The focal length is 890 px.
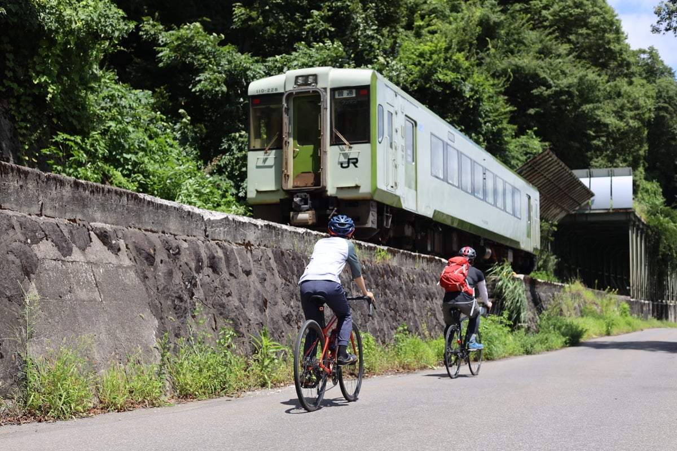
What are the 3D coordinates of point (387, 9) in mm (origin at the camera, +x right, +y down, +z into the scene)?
(1566, -6926, 28453)

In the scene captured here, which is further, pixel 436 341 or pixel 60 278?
pixel 436 341

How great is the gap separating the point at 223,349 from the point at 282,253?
234 cm

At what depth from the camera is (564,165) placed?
1284 inches

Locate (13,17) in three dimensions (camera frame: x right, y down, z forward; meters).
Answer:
(-4.99, -3.21, 13.63)

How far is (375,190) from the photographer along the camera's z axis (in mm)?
15312

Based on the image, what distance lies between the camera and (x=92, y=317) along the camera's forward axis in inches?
273

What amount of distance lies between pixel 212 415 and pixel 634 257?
4231cm

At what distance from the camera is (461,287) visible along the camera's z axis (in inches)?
436

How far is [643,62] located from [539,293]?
1690 inches

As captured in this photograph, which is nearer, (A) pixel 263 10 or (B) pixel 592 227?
(A) pixel 263 10

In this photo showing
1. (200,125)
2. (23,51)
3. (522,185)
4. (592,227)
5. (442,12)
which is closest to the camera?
(23,51)

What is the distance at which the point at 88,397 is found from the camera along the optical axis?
6.52 meters

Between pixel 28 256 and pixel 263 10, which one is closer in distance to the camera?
pixel 28 256

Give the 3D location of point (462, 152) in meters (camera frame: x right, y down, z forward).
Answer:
(2.91, -1.71, 20.72)

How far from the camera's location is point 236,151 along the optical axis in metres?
22.2

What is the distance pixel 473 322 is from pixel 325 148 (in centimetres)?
504

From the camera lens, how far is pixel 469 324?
460 inches

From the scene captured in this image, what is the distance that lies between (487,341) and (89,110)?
8123 millimetres

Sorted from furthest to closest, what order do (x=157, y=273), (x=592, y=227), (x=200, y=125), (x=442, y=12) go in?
(x=592, y=227)
(x=442, y=12)
(x=200, y=125)
(x=157, y=273)

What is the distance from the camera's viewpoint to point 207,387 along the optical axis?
7980 mm

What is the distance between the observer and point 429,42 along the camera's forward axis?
2852 centimetres

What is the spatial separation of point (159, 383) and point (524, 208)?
2270 centimetres
